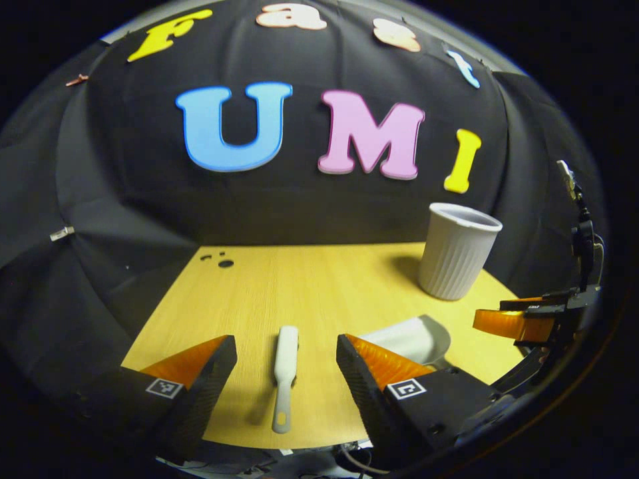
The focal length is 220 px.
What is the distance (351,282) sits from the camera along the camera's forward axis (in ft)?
1.461

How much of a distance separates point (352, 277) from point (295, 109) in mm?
466

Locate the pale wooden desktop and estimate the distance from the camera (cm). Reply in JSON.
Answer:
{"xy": [289, 287], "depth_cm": 41.3}

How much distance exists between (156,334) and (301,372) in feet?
0.764

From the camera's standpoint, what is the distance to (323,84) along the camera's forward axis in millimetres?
395

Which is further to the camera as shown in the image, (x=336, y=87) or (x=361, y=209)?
(x=361, y=209)

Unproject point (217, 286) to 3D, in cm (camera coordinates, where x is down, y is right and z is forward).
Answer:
(10.9, -20.2, 38.5)

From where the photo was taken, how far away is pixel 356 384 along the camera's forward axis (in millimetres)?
83

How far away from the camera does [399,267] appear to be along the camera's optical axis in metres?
0.523

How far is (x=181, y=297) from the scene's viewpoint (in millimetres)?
330

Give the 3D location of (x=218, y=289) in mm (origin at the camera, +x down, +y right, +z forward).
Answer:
(113, -195, 373)

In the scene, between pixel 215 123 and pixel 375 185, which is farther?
pixel 375 185

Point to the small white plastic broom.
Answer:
(284, 373)

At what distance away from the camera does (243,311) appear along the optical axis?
12.79 inches

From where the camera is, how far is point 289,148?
1.553 ft

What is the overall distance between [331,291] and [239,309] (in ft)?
0.588

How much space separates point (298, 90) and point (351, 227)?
0.445m

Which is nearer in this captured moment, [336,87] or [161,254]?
[336,87]

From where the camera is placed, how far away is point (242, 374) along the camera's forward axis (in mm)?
204

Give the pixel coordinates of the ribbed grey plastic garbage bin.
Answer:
[456, 252]
